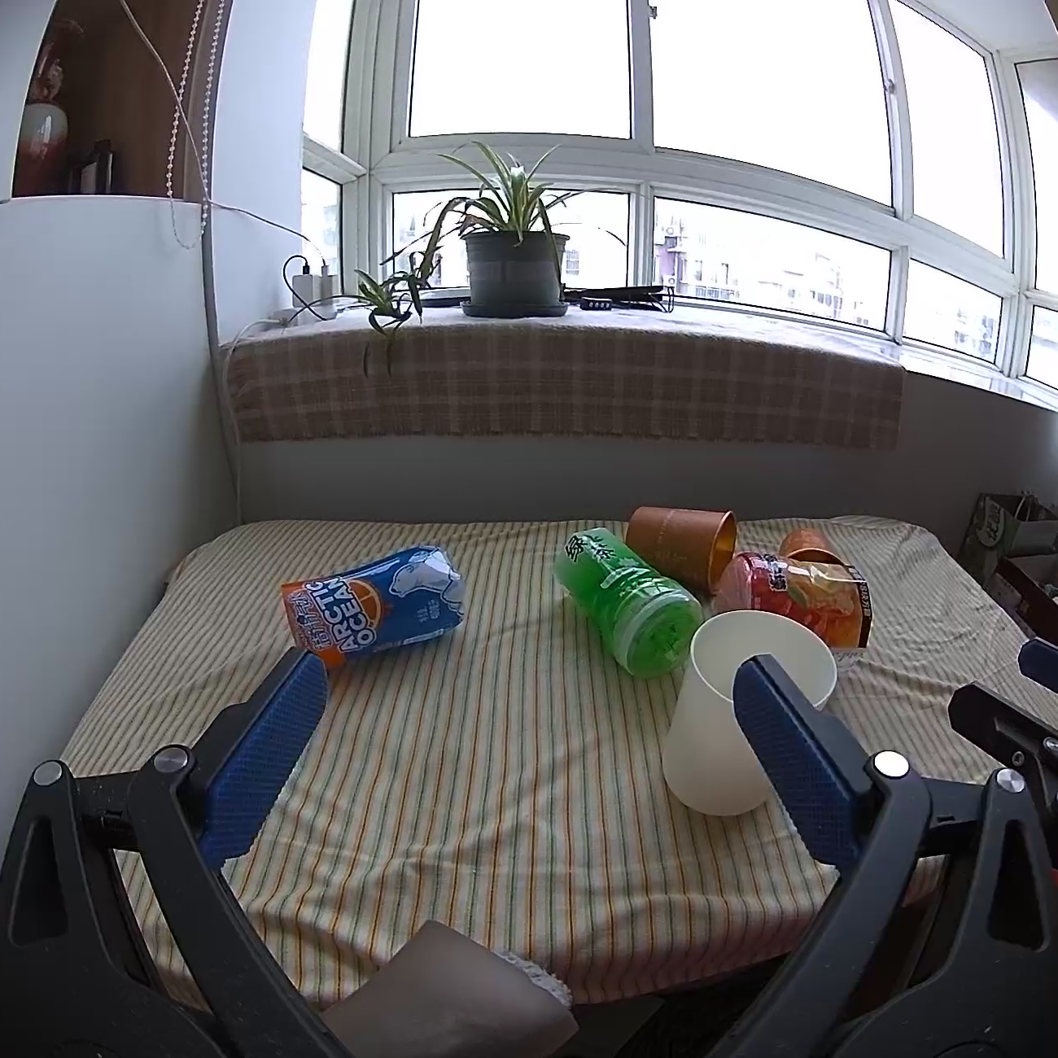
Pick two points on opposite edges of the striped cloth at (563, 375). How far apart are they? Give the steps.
Physical size ≈ 13.7 cm
Endpoints: (563, 434), (564, 316)
Size in pixels = √((564 − 563)² + (434 − 316)²) = 118 px
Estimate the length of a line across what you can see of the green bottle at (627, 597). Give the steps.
Physical size ≈ 5.4 cm
Endpoints: (600, 633), (650, 568)
Size in pixels = √((650 − 600)² + (633 − 568)²) = 82 px
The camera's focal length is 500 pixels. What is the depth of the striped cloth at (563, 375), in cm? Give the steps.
Distance from the camera = focal length × physical size ÷ size in pixels = 500 × 13.7 ÷ 118 = 58.1 cm
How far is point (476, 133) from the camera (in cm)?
100.6
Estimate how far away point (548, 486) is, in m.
0.608
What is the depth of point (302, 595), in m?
0.294
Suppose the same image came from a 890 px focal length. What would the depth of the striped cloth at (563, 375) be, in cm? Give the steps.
Distance from the camera = focal length × physical size ÷ size in pixels = 890 × 13.7 ÷ 118 = 103.3 cm
